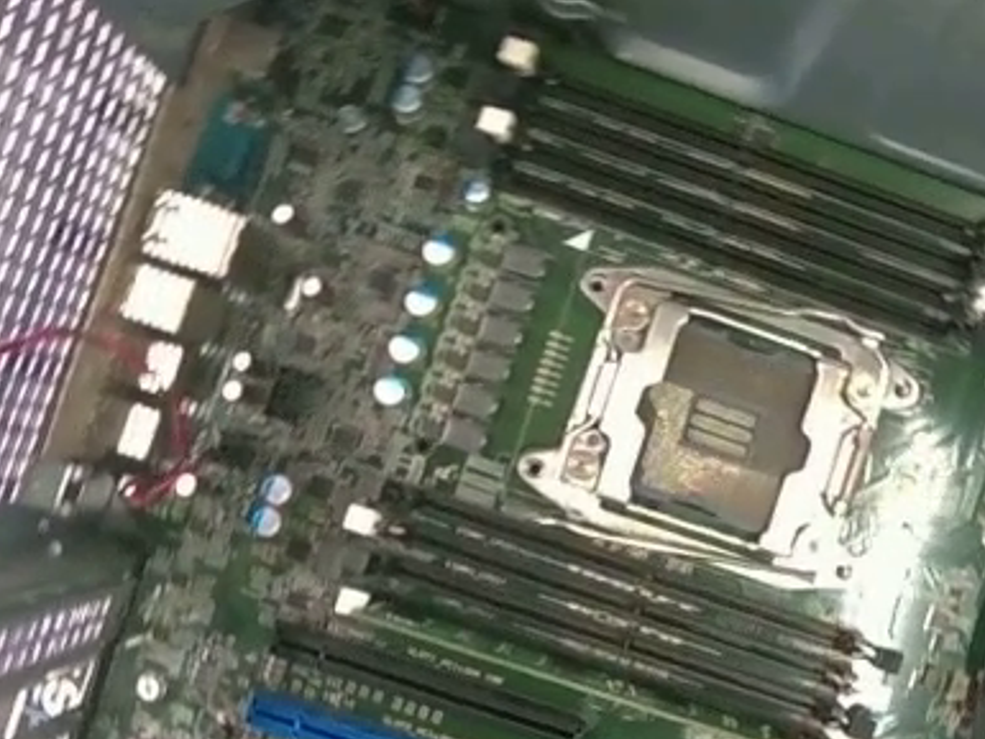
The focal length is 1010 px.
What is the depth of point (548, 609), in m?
0.29
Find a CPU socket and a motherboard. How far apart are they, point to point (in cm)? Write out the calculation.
CPU socket: pixel (725, 415), depth ≈ 29.1 cm
Motherboard: pixel (653, 433), depth ≈ 28.9 cm
Difference across the image ≈ 2.1 cm
Depth difference = 29.1 - 28.9 = 0.2 cm
Straight-line distance = sqrt(difference across the image^2 + depth difference^2) = sqrt(2.1^2 + 0.2^2) = 2.1 cm
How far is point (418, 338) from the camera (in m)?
0.29
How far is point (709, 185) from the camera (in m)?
0.29
